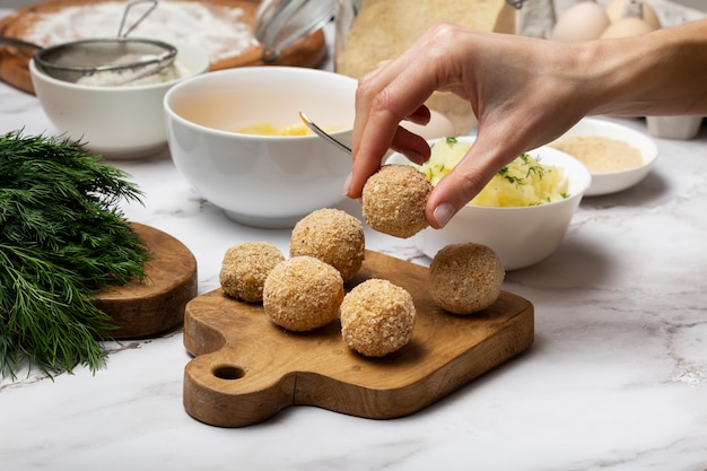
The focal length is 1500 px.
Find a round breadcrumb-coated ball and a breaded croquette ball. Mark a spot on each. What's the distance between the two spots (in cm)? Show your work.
Round breadcrumb-coated ball: at (377, 317), depth: about 85.2 cm
Breaded croquette ball: at (303, 294), depth: about 87.4 cm
Difference in the image plane: about 4.5 cm
Depth difference = 87.4 - 85.2 = 2.2 cm
Distance = sqrt(difference in the image plane^2 + depth difference^2) = sqrt(4.5^2 + 2.2^2) = 5.0 cm
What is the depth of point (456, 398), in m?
0.870
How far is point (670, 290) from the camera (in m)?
1.005
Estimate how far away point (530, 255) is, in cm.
100.5
